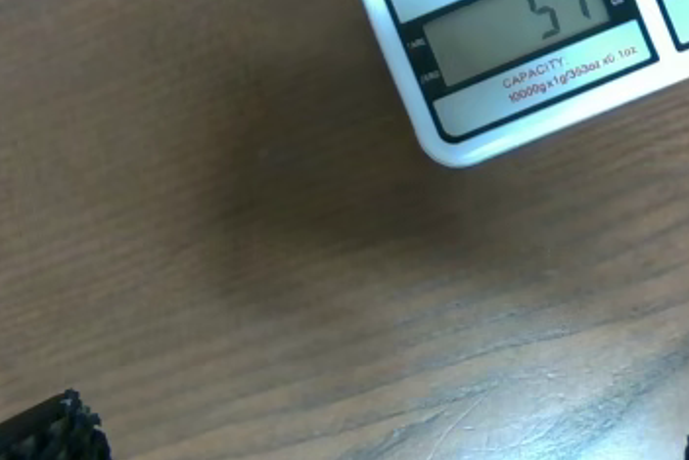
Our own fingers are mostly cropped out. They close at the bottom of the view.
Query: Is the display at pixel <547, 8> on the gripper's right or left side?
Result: right
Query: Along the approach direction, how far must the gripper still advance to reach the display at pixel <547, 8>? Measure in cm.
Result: 12.1cm
